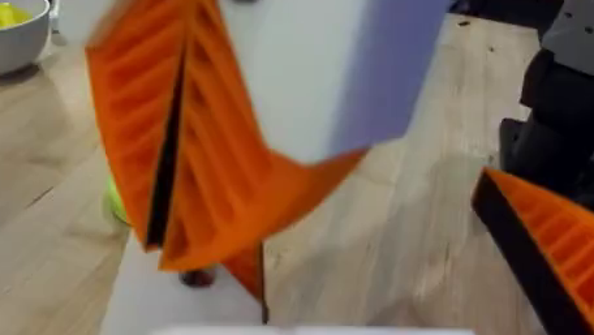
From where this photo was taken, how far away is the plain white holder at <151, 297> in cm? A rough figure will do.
12 centimetres
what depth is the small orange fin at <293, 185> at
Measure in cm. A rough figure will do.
10 centimetres
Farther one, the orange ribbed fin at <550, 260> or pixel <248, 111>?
the orange ribbed fin at <550, 260>
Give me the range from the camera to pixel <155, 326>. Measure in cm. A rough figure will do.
11 centimetres
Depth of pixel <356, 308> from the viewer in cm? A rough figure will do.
35 centimetres
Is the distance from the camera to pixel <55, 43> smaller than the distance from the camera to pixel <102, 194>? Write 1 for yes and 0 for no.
0
